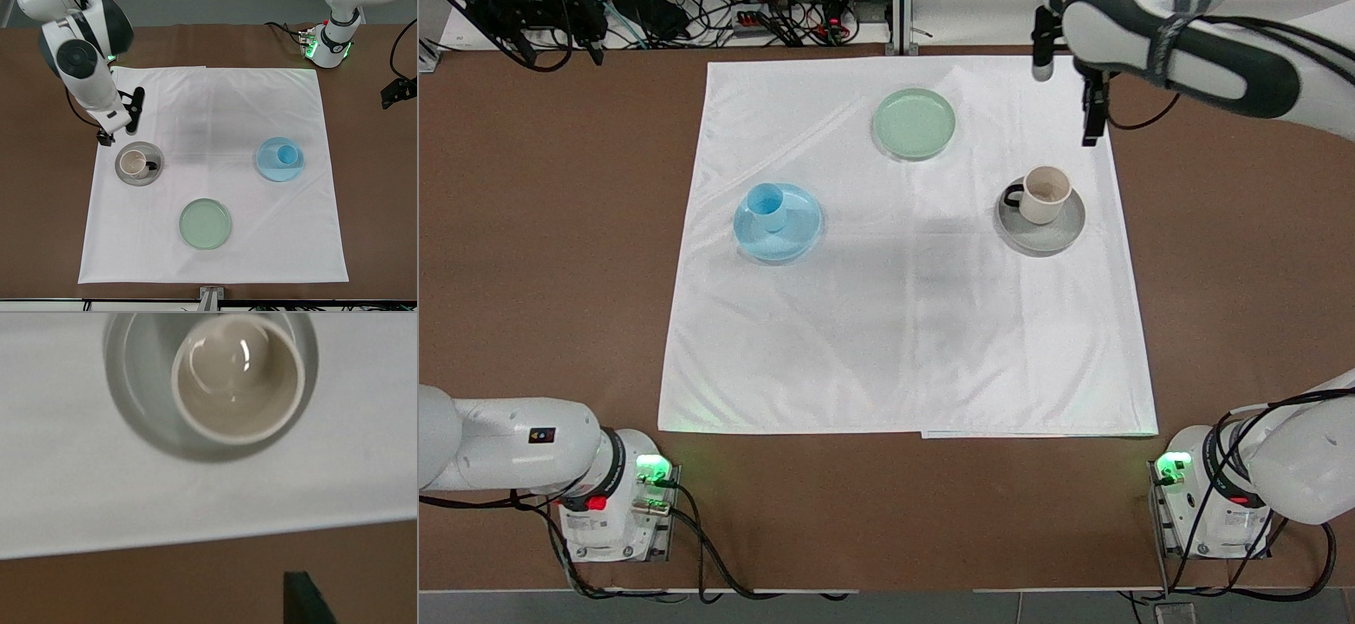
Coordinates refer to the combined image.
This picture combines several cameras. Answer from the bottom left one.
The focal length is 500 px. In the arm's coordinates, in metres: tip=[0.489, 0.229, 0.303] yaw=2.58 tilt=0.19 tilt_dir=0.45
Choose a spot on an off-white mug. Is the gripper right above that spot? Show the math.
Off-white mug: at (239, 379)
Going straight down, the gripper lands at: (186, 381)
Gap right in the picture ≈ 0.046 m
Gap up in the picture ≈ 0.003 m
Picture right, in the arm's axes = (cos(yaw), sin(yaw)) = (cos(2.58), sin(2.58)) = (-0.846, 0.533)
Picture up, in the arm's axes = (-sin(yaw), cos(yaw)) = (-0.533, -0.846)
Move = gap right × picture right + gap up × picture up = 0.046 × (-0.846, 0.533) + 0.003 × (-0.533, -0.846) = (-0.041, 0.022) m
Target = tip + move = (0.489, 0.229) + (-0.041, 0.022) = (0.448, 0.251) m
Distance to move = √((-0.041)² + 0.022²) = 0.047 m
Lined up (within 0.02 m)? 0.047 ≥ 0.02, so no
